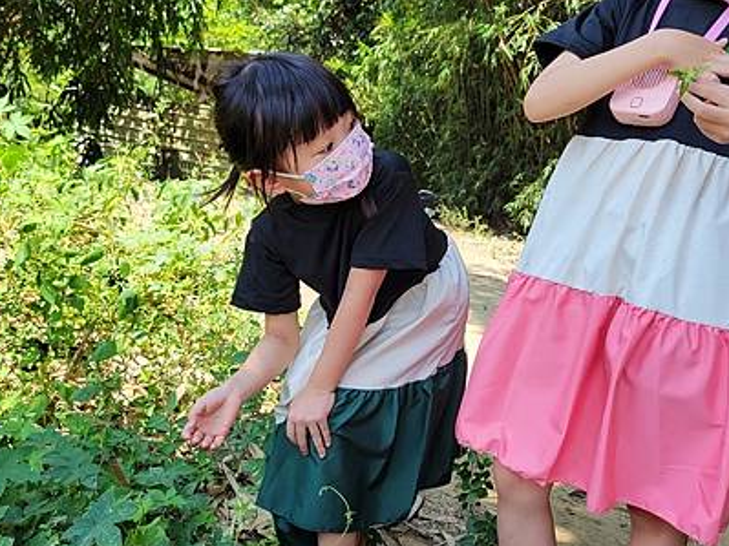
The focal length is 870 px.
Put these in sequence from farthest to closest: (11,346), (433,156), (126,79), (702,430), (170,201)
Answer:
(433,156) → (126,79) → (170,201) → (11,346) → (702,430)

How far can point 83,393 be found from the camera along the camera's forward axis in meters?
1.72

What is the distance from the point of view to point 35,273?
2.19m

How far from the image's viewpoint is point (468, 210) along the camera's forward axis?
7.89 m

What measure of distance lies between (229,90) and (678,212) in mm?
673

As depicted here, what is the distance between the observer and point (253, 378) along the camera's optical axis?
1505mm

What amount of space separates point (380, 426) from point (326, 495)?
139 mm

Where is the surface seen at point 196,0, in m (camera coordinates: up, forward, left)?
(1.87, 5.93, 1.15)

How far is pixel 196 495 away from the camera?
160 cm

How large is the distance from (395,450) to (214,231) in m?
1.71

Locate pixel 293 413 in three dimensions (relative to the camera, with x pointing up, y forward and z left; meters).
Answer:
(-0.22, 1.40, 0.11)

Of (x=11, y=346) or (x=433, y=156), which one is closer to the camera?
(x=11, y=346)

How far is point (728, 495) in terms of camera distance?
110cm

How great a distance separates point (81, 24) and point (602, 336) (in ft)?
16.0

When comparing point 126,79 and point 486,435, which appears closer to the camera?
point 486,435

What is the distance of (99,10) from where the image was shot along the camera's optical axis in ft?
17.4

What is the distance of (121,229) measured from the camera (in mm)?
2707

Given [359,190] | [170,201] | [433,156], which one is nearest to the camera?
[359,190]

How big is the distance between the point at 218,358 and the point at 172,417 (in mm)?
316

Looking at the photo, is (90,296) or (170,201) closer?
(90,296)

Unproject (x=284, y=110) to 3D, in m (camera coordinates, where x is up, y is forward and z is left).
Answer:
(0.24, 1.29, 0.12)

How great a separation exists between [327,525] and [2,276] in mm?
1293

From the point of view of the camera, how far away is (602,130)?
48.3 inches
